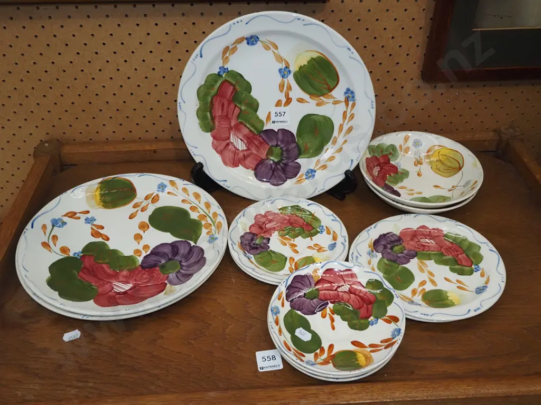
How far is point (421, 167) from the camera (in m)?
0.705
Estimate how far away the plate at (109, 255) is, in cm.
64.8
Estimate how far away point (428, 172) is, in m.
0.705
